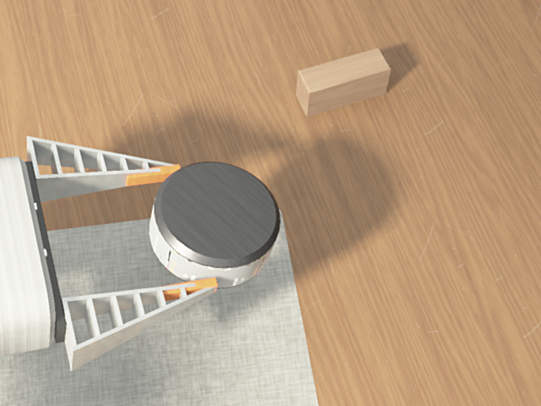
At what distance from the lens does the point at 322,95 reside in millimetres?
762

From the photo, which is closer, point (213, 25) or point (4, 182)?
point (4, 182)

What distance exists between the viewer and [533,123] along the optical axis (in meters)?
0.786

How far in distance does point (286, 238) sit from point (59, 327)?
9.45 inches

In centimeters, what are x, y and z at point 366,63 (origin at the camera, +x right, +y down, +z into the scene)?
(8.2, -11.9, 76.9)

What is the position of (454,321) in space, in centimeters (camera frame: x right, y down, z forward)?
(14.1, 9.1, 68.7)

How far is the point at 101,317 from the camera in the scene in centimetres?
68.1

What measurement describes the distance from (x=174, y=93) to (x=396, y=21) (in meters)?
0.222

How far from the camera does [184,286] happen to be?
0.565 meters

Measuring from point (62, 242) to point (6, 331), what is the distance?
205 millimetres

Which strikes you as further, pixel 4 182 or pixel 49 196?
pixel 49 196

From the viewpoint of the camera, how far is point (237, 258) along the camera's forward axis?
22.53 inches

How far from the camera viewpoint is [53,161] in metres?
0.599

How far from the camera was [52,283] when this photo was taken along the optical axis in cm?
53.9

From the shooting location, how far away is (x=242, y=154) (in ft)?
2.497

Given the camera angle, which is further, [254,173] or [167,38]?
[167,38]

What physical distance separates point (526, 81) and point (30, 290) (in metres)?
0.499
